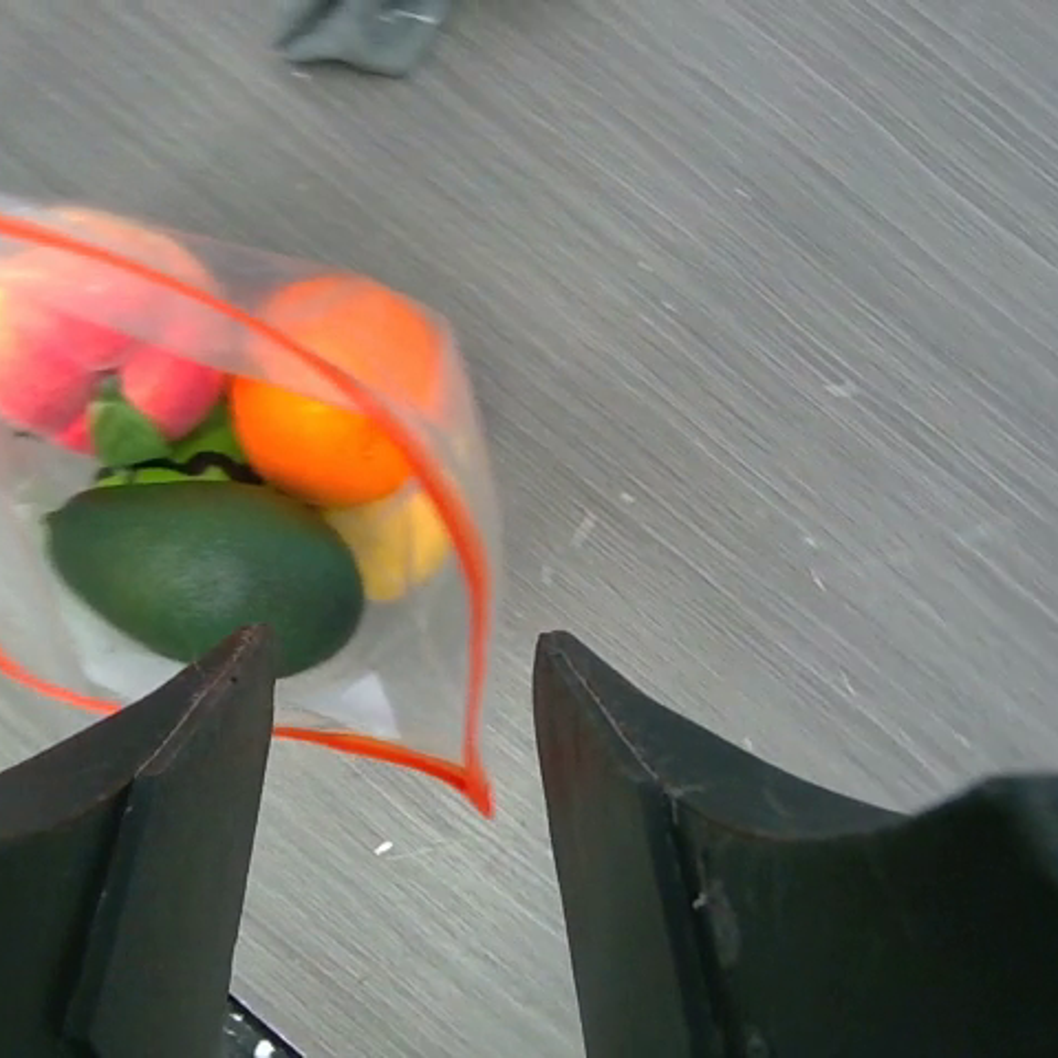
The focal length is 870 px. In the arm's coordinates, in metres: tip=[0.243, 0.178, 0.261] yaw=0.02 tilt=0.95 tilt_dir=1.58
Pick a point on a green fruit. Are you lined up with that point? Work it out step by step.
Green fruit: at (184, 563)
Spot straight below the gripper: (406, 622)
Offset right in the image ≈ -0.064 m
Offset up in the image ≈ 0.018 m
Image right, in the arm's axes = (cos(yaw), sin(yaw)) = (cos(0.02), sin(0.02)) = (1.000, 0.020)
Image up, in the arm's axes = (-sin(yaw), cos(yaw)) = (-0.020, 1.000)
Move = offset right × image right + offset up × image up = -0.064 × (1.000, 0.020) + 0.018 × (-0.020, 1.000) = (-0.064, 0.017) m
New position = tip + move = (0.243, 0.178) + (-0.064, 0.017) = (0.179, 0.195) m
Distance to move = √((-0.064)² + 0.017²) = 0.066 m
Lined up (within 0.02 m)? 0.066 ≥ 0.02, so no
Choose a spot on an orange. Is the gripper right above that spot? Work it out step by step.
Orange: at (320, 450)
Spot straight below the gripper: (406, 622)
Offset right in the image ≈ -0.026 m
Offset up in the image ≈ 0.055 m
Image right, in the arm's axes = (cos(yaw), sin(yaw)) = (cos(0.02), sin(0.02)) = (1.000, 0.020)
Image up, in the arm's axes = (-sin(yaw), cos(yaw)) = (-0.020, 1.000)
Move = offset right × image right + offset up × image up = -0.026 × (1.000, 0.020) + 0.055 × (-0.020, 1.000) = (-0.027, 0.054) m
New position = tip + move = (0.243, 0.178) + (-0.027, 0.054) = (0.216, 0.232) m
Distance to move = √((-0.027)² + 0.054²) = 0.060 m
Lined up (within 0.02 m)? 0.060 ≥ 0.02, so no
